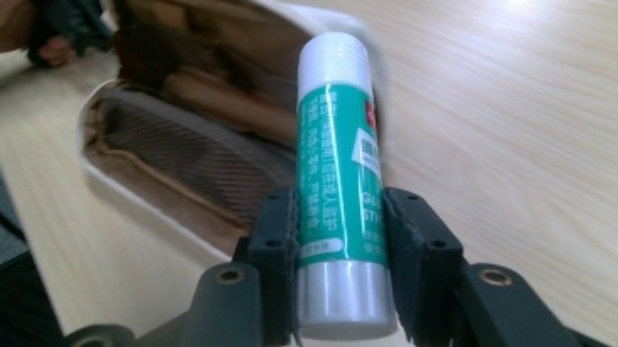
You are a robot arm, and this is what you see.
### If a gradient fades the image to black at its bottom edge, which of the pouch near (187,125) or the glue stick near (344,297) would be dimmed more?
The glue stick.

### From the camera's view, is the claim 'the white lid near (334,63) is not right of the pouch near (187,125)' mistaken?
Yes.

### To slide the pouch near (187,125) away from the glue stick near (344,297), which way should I push it, left or right, from the camera's view?
Left.

### Scanning this photo from bottom to top, which of the pouch near (187,125) or the glue stick near (344,297) do you reach last?
The pouch.

